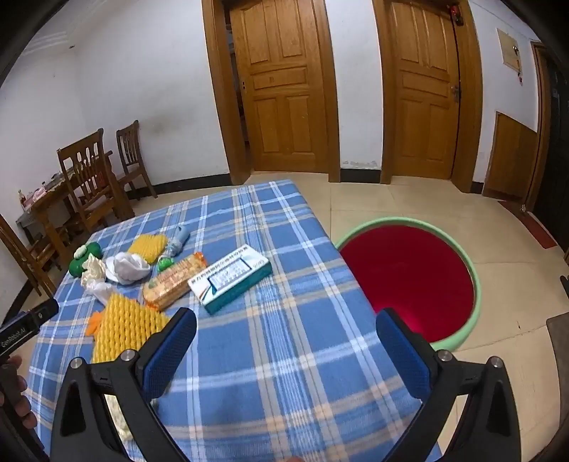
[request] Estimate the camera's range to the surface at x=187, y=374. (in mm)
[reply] 164 mm, roughly.
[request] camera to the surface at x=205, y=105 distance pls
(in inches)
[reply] Looks like 59 in.
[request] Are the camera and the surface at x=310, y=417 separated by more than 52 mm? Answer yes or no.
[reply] yes
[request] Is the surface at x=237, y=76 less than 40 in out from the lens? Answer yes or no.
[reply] no
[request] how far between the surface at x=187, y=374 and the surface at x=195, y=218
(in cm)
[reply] It's about 30 cm.
